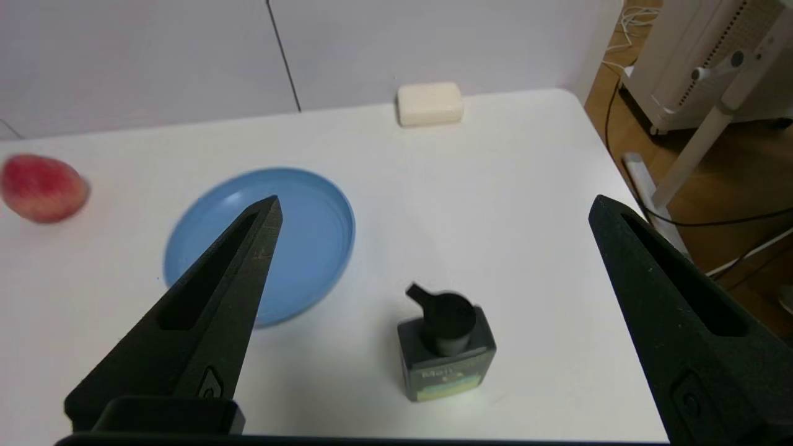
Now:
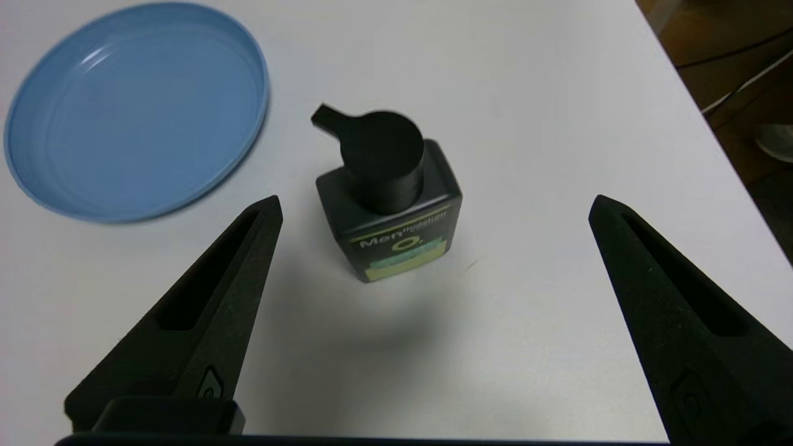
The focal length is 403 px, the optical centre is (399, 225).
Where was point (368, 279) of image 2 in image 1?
[416, 399]
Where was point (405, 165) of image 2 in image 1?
[463, 328]
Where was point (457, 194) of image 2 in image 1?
[493, 347]
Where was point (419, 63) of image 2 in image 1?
[465, 231]
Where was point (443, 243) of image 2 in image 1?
[477, 378]
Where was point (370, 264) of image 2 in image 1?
[423, 388]
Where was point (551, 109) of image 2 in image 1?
[565, 278]
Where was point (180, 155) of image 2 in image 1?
[282, 282]
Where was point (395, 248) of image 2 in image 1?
[444, 379]
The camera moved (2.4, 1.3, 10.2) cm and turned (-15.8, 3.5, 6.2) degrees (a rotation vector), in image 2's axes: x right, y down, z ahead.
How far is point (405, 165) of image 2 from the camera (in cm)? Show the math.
Match in image 1: (463, 328)
Lens distortion: small
Without the rotation = (463, 328) rotated by (15.8, -3.5, -6.2) degrees = (441, 209)
Shift in y = 209 - 165 = 44 px
Pixels from centre = 209 - 225 = -16 px
Depth = (focal length × move down - pixels from centre × move ahead) / shift = (403 × 1.3 - (-16) × 10.2) / 44 = (523.9 - (-163.2)) / 44 = 687.1 / 44 = 15.6 cm
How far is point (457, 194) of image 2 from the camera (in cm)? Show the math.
Match in image 1: (493, 347)
Lens distortion: small
Without the rotation = (493, 347) rotated by (15.8, -3.5, -6.2) degrees = (470, 223)
Shift in y = 223 - 194 = 29 px
Pixels from centre = 223 - 225 = -2 px
Depth = (focal length × move down - pixels from centre × move ahead) / shift = (403 × 1.3 - (-2) × 10.2) / 29 = (523.9 - (-20.4)) / 29 = 544.3 / 29 = 18.8 cm
